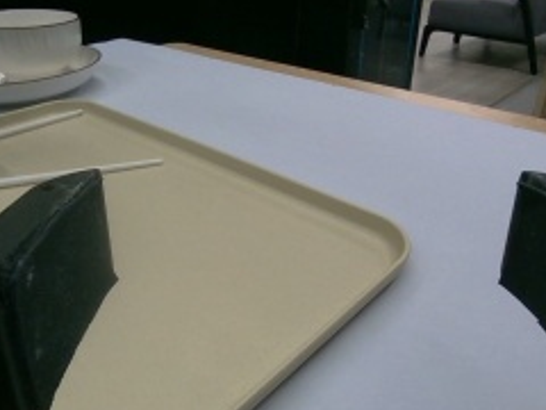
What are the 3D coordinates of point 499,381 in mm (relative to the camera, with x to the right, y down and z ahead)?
(94, 73, 201)

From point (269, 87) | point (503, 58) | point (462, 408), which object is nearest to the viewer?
point (462, 408)

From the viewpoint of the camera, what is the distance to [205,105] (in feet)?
1.65

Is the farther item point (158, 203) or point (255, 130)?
point (255, 130)

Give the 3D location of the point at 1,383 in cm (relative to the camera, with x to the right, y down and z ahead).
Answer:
(-3.9, 2.6, 7.0)

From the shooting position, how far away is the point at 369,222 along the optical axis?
29.2cm

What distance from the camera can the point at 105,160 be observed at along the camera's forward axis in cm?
38.6

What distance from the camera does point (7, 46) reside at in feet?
1.62

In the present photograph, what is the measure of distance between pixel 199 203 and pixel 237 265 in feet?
0.24

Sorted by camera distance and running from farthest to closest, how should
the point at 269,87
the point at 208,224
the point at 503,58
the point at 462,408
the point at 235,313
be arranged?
the point at 503,58
the point at 269,87
the point at 208,224
the point at 235,313
the point at 462,408

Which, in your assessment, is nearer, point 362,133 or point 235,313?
point 235,313

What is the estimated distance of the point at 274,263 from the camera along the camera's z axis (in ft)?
0.89

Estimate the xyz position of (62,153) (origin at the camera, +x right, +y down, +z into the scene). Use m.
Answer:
(-0.168, -0.041, 0.397)

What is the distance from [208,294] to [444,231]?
0.490 ft

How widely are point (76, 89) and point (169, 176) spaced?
0.851 ft

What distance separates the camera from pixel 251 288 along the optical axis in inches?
9.92

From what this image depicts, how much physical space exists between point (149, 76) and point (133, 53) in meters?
0.12

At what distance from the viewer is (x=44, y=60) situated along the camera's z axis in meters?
0.51

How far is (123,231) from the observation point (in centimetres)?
30.0

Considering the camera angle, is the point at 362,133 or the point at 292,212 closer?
the point at 292,212

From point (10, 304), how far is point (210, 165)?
0.31 m

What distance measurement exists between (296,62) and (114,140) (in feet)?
4.00

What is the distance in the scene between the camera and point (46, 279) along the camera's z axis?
0.08 metres
